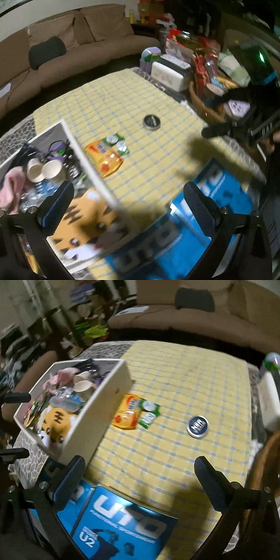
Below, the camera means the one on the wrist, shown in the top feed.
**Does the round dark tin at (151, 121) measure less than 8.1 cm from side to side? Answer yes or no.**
Yes.

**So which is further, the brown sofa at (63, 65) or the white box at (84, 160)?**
The brown sofa.

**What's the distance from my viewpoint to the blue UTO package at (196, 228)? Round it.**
Around 20 cm.

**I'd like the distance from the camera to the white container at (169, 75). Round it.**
Maybe 47 cm.

